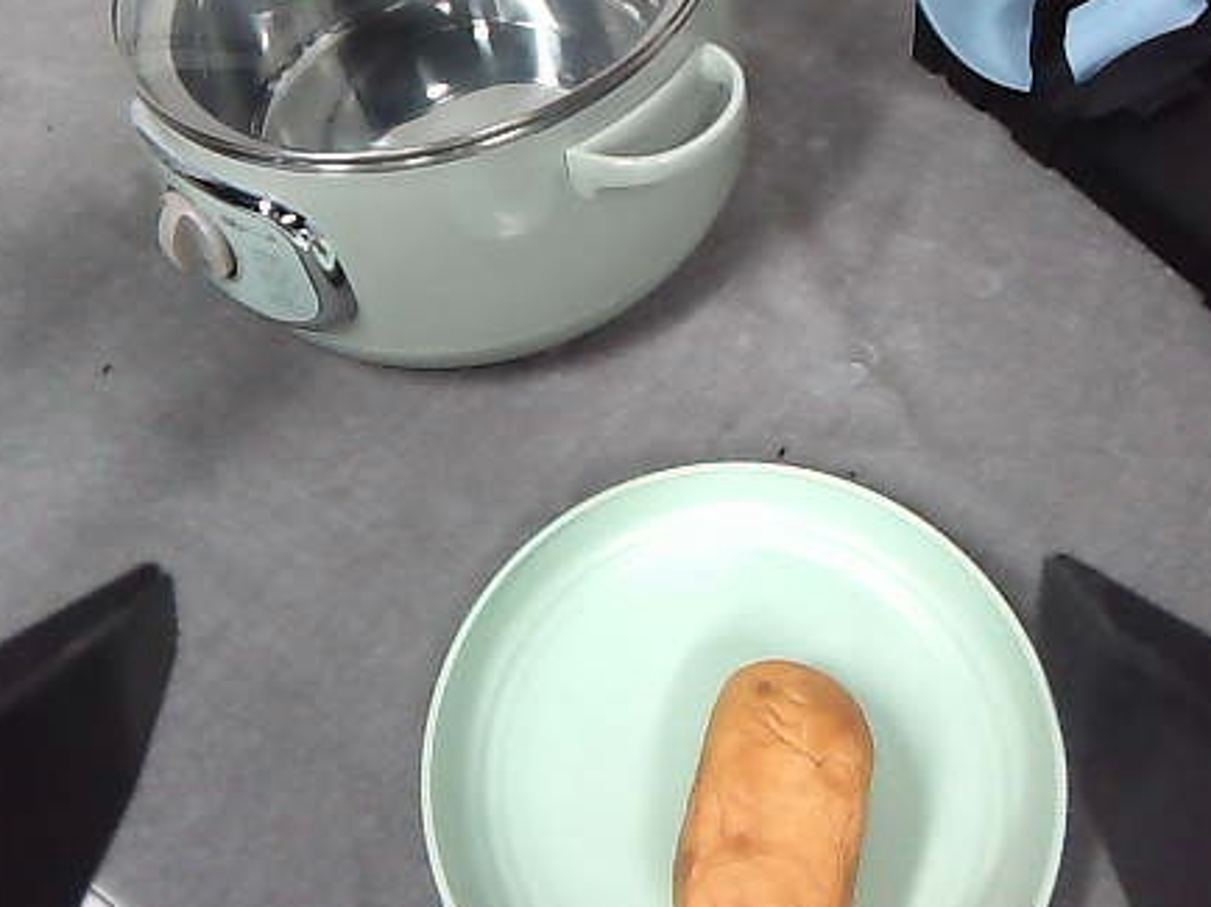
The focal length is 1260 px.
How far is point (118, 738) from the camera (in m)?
0.109
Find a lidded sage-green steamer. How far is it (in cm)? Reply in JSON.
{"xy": [422, 82], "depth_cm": 58.2}
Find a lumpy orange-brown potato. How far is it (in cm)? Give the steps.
Pixel: (777, 813)
Edges: (688, 807), (862, 832)
Size in the image = √((862 − 688)² + (832 − 807)²) = 176 px
True size ≈ 5.0 cm
Depth = focal length × true size ÷ size in the image = 1260 × 5.0 ÷ 176 = 35.8 cm
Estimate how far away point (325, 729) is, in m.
0.444
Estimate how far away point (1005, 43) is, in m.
0.549
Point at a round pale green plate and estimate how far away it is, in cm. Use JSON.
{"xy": [559, 693], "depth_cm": 43.3}
